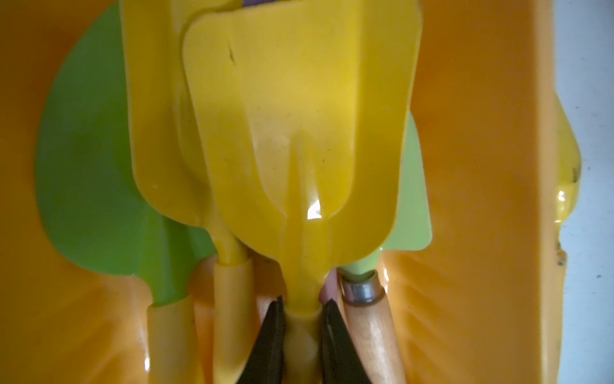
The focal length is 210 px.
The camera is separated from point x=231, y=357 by 8.6 centimetres.
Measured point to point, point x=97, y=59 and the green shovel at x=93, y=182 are 4.0 centimetres apart.
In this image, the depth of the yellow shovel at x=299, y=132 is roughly 7.4 centimetres.
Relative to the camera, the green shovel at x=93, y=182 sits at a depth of 7.7 centimetres.
